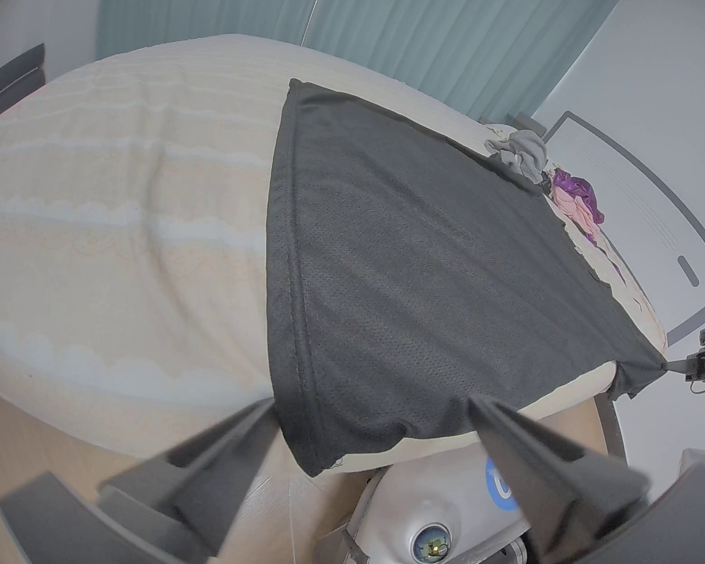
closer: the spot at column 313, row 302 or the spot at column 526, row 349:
spot at column 313, row 302
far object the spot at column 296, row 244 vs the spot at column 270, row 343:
spot at column 296, row 244
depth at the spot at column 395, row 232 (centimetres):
15
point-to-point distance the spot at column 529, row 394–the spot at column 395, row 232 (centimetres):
14
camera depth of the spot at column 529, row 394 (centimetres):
12
